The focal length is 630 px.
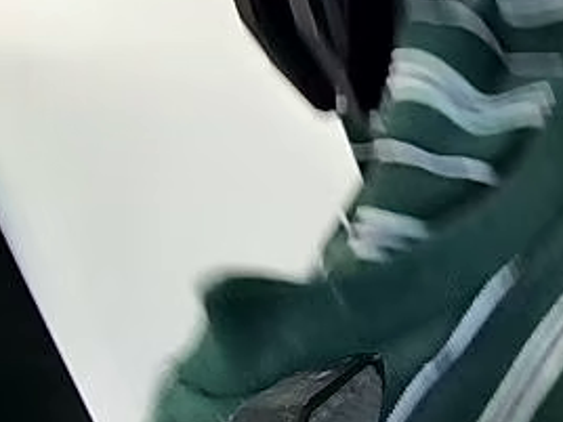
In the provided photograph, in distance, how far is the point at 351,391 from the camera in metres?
0.08

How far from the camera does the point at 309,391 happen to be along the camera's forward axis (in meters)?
0.08

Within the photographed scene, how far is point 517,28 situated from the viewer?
6.48 inches

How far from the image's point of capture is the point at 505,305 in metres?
0.13

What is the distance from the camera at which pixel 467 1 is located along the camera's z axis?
17.1 cm

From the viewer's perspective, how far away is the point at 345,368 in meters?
0.09

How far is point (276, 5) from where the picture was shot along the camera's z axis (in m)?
0.16

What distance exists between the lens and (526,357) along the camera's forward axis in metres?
0.13

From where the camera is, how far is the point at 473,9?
0.17 meters
